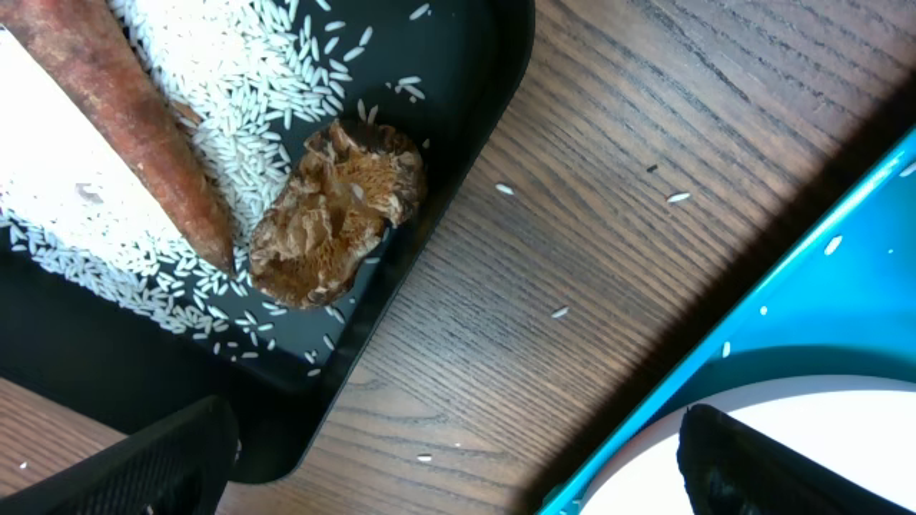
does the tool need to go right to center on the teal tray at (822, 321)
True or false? true
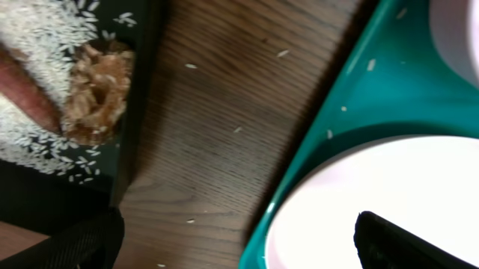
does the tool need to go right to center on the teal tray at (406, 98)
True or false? true
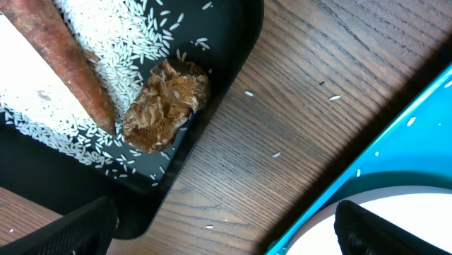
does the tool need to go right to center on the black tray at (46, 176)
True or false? false
